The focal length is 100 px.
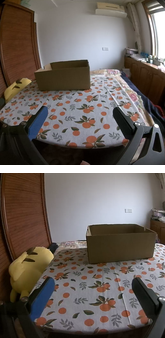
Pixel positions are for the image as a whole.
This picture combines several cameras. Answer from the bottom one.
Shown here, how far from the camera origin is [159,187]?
1432mm

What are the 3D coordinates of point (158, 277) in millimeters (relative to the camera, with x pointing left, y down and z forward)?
(-260, 83, 264)

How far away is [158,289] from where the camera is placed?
8.64 inches

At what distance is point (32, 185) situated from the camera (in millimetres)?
779

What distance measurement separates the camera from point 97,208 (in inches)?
76.74

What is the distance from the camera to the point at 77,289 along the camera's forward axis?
29.1 centimetres

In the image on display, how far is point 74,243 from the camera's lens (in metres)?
1.404

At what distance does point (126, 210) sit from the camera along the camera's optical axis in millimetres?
1871

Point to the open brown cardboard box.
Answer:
(120, 243)

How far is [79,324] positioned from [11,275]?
1.666 feet

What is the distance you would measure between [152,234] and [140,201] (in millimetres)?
2067

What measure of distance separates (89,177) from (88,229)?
1.910 m

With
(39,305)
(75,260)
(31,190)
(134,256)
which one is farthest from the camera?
(31,190)

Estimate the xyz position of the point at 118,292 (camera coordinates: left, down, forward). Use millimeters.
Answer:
(-101, 108, 255)

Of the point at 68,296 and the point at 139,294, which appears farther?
the point at 68,296

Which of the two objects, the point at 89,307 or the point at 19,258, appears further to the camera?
the point at 19,258

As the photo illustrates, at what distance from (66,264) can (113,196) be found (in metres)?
2.014

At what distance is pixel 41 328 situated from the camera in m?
0.177
